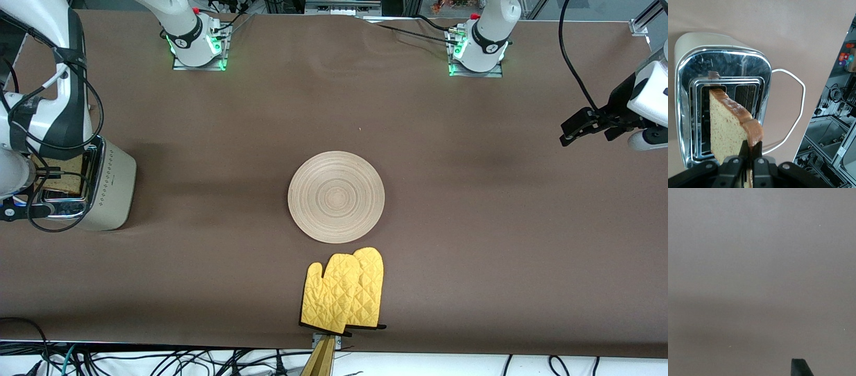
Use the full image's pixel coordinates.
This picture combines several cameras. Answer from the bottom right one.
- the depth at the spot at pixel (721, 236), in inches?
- 22.1 in
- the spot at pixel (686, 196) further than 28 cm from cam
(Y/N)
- Y
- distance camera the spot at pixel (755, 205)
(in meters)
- 0.564 m
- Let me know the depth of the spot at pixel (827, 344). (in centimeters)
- 62.7 cm
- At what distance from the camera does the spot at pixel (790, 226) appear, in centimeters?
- 57.9 cm
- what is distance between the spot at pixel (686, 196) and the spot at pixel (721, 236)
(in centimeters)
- 11.4 cm
